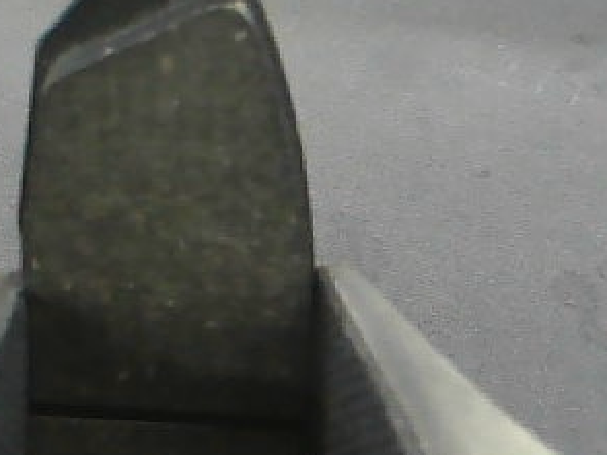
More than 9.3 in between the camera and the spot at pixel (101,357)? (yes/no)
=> No.
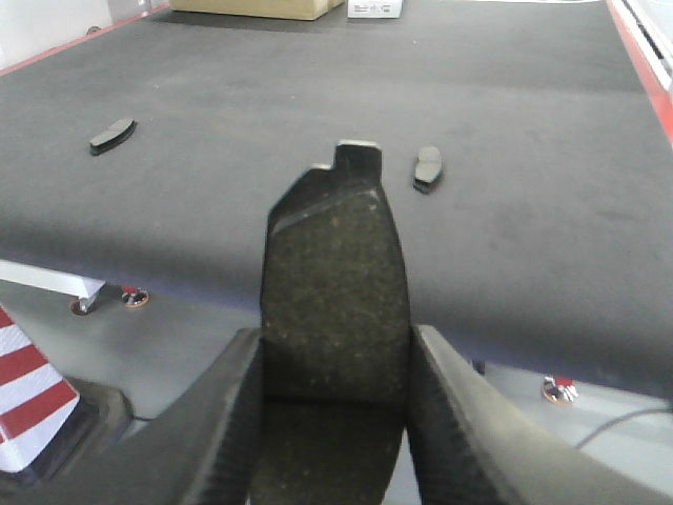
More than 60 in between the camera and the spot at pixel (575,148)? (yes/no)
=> No.
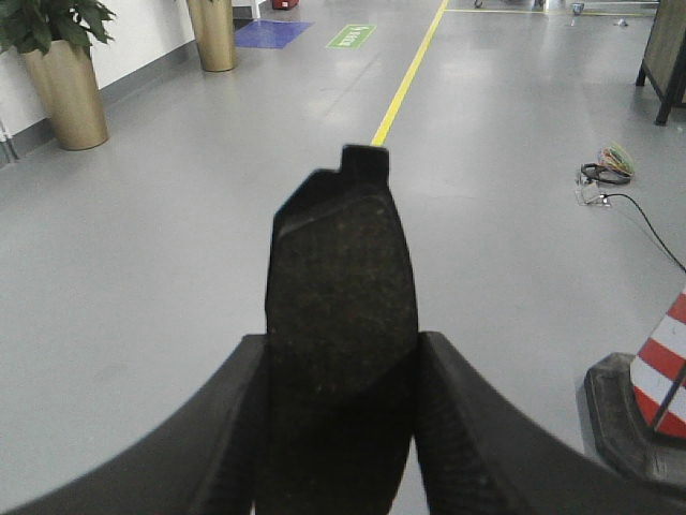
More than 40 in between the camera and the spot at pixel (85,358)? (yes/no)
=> Yes.
